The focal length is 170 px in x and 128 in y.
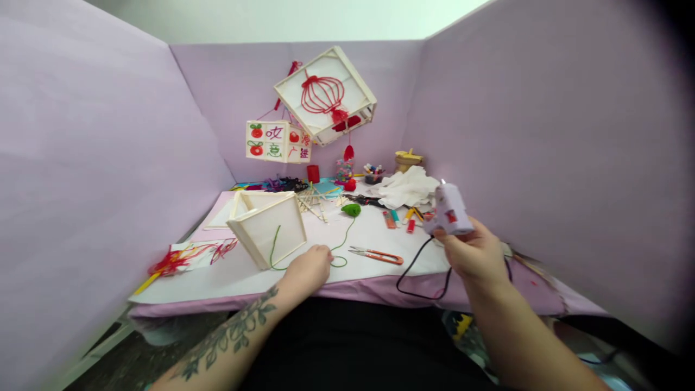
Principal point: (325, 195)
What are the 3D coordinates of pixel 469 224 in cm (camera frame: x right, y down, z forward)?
(17.6, 4.7, 20.9)

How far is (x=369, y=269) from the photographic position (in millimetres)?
358

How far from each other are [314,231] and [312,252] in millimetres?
155

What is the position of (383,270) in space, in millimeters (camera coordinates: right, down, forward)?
(120, 205, 352)

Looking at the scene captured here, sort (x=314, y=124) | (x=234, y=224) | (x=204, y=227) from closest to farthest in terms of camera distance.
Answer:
(x=234, y=224) < (x=314, y=124) < (x=204, y=227)

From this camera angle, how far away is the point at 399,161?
63.5 cm

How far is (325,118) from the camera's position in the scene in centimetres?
45.0

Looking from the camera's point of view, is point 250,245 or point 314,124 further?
point 314,124

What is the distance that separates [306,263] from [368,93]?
0.524m

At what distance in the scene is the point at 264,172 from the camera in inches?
32.04

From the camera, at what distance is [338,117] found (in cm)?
43.3

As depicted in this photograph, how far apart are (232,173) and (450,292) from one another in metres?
0.925

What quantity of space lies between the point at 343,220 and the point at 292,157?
31.2cm

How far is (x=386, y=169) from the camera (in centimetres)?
75.1

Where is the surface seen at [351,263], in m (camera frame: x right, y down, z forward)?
(0.058, 0.197, 0.375)

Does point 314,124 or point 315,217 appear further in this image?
point 315,217

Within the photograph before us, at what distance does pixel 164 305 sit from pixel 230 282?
0.351 feet

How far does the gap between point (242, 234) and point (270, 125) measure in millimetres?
426

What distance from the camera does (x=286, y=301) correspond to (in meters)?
0.244

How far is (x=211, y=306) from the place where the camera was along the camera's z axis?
0.320 metres

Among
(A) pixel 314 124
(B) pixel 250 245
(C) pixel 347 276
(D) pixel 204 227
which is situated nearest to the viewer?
(B) pixel 250 245

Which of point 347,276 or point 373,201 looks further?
point 373,201

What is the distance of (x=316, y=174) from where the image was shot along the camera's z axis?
771mm
